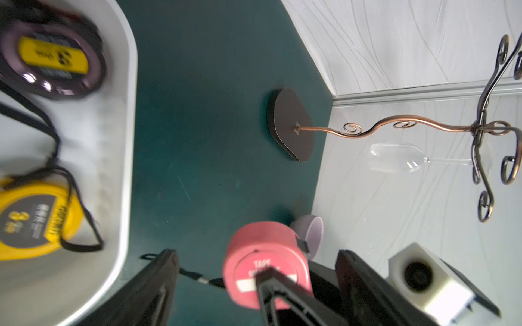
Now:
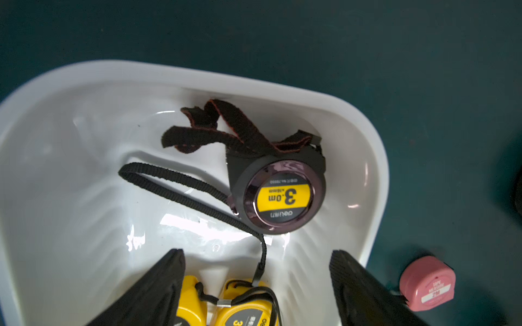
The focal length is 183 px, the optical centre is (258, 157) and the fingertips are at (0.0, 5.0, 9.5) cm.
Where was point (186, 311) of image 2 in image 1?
out of view
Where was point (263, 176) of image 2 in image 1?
[25, 27]
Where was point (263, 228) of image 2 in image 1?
[36, 87]
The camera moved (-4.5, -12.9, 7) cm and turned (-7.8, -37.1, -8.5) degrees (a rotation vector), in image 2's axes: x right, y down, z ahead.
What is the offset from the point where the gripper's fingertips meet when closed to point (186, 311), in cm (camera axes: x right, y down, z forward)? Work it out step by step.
Same point in image 1: out of view, so can't triangulate
Depth ≈ 13.4 cm
Right of the camera ≈ -5.3 cm
Down from the camera ≈ 10.6 cm
From the fingertips = (right, down, depth) − fingertips = (-5.3, 10.6, 13.4) − (0.0, 5.0, 9.5) = (-5.3, 5.6, 3.9) cm
Would closing now pinch that exact spot? no
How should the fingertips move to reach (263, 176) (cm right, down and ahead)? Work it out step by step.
Same point in image 1: (25, 27)
Lens distortion: small
With the camera's turn undone = (25, 27) rotated by (7.8, 37.1, 8.5) degrees = (216, 27)
Disparity in y = 27 − 176 = -149 px
Pixels from centre = 27 − 157 = -130 px
Depth = (focal length × move down − pixels from centre × move ahead) / disparity = (183 × (-12.9) − (-130) × 7) / (-149) = (-2360.7 − (-910)) / (-149) = -1450.7 / (-149) = 9.7 cm
Right of the camera = (x − centre x) × depth / focal length = (263 − 258) × 9.7 / 183 = 0.3 cm
Down from the camera = (y − centre y) × depth / focal length = (176 − 157) × 9.7 / 183 = 1.0 cm
From the fingertips = (right, down, depth) − fingertips = (0.3, 1.0, 9.7) − (0.0, 5.0, 9.5) = (0.3, -4.0, 0.2) cm
Would closing now pinch that exact spot? no
